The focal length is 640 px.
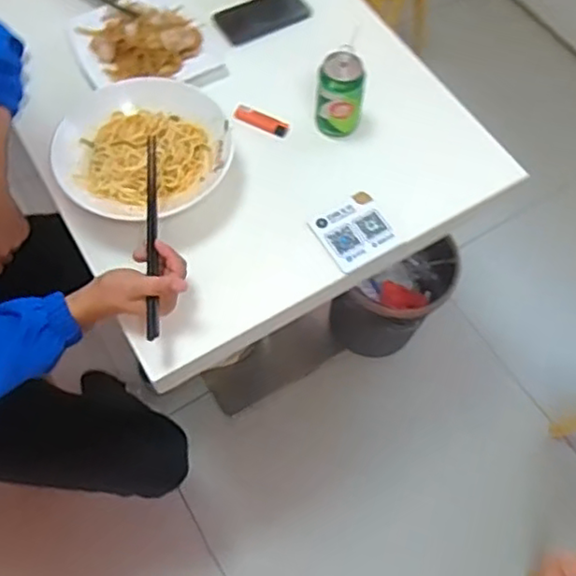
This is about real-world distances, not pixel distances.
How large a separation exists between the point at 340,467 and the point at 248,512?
0.717ft

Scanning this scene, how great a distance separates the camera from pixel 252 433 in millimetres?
1437

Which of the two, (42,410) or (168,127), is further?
(42,410)

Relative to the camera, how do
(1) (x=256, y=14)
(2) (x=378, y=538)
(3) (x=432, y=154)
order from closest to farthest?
1. (3) (x=432, y=154)
2. (1) (x=256, y=14)
3. (2) (x=378, y=538)

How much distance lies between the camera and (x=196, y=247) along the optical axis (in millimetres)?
843

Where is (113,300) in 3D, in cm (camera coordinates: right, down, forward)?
(-20.0, 1.4, 75.5)

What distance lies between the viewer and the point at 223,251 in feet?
2.774

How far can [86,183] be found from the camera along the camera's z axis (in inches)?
32.96

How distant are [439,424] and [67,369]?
796mm

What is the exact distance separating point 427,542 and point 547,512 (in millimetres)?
257

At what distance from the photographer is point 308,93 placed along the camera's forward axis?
3.206ft

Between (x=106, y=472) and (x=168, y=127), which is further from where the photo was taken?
(x=106, y=472)

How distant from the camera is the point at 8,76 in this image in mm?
940

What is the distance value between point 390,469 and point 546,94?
5.097ft

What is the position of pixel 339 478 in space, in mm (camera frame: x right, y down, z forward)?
(113, 409, 1390)

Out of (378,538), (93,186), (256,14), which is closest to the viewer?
(93,186)

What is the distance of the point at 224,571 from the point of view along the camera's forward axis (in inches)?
53.12

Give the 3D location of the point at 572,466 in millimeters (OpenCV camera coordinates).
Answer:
(601, 376, 1329)

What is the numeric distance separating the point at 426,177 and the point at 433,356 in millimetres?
610

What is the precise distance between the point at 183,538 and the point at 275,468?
23.4cm

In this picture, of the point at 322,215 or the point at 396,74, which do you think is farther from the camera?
the point at 396,74

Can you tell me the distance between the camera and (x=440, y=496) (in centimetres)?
132.2

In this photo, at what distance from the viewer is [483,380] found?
137.3 cm
